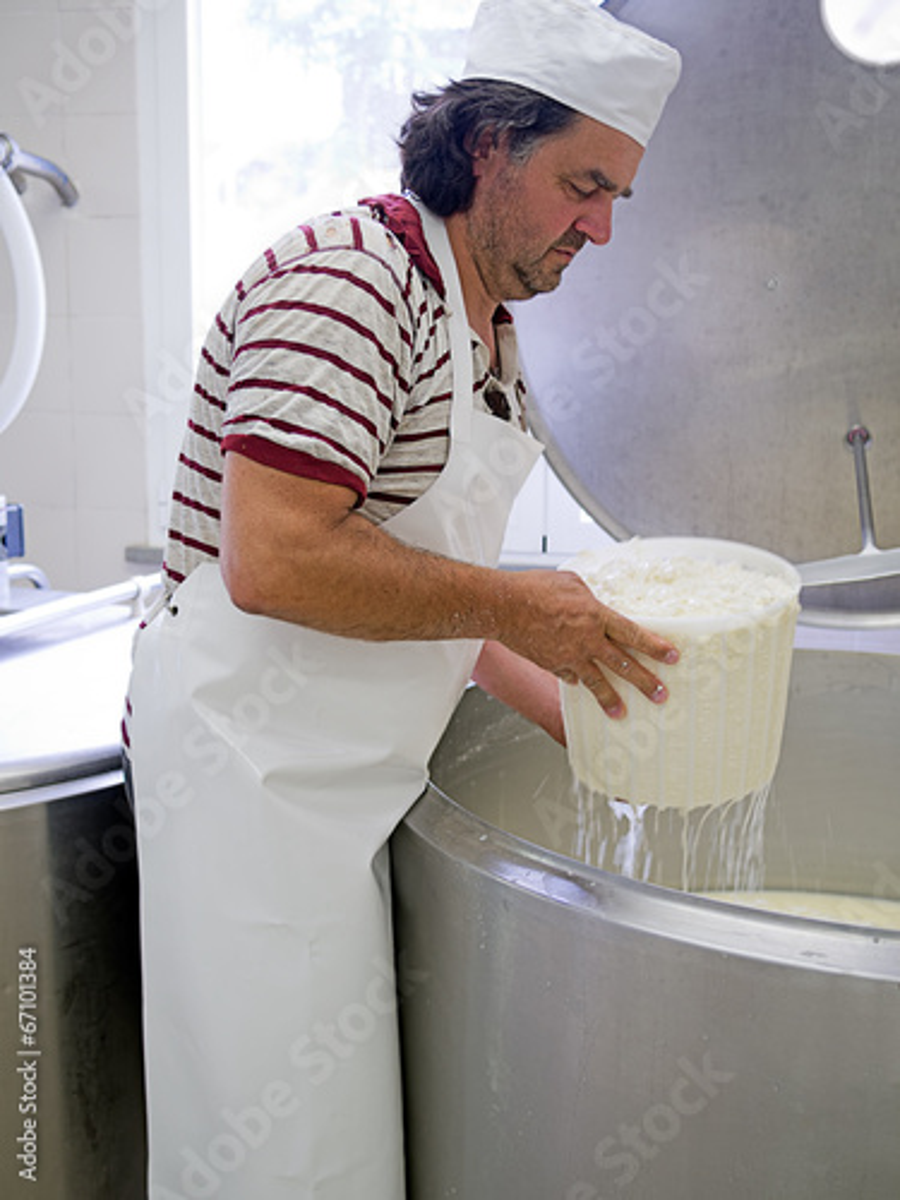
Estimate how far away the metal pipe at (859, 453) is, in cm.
163.8
